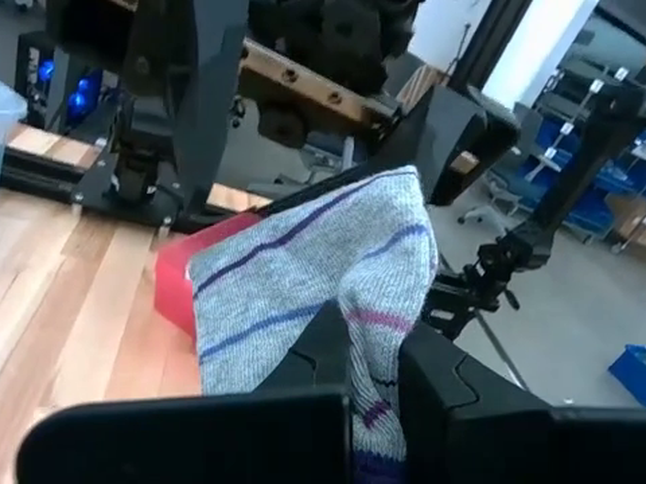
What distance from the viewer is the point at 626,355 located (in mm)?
2503

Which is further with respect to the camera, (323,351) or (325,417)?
(323,351)

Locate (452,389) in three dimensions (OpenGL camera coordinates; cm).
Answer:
(1.9, -2.2, -6.3)

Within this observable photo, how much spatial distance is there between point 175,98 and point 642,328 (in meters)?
4.081

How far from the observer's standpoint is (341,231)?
120mm

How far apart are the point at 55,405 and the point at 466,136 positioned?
359 millimetres

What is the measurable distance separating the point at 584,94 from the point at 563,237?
1.481 m

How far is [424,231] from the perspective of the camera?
10.3cm

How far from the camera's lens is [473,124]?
17.3cm

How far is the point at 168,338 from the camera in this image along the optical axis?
44.4 cm

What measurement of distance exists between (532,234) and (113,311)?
1.967 ft

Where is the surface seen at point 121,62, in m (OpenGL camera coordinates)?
(-0.074, 0.066, -0.163)

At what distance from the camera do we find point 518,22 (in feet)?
1.641

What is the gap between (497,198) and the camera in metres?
3.772

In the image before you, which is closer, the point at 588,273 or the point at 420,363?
the point at 420,363

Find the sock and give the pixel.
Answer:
(366, 370)

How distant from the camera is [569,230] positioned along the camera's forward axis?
445.1 centimetres

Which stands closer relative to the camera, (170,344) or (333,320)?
(333,320)
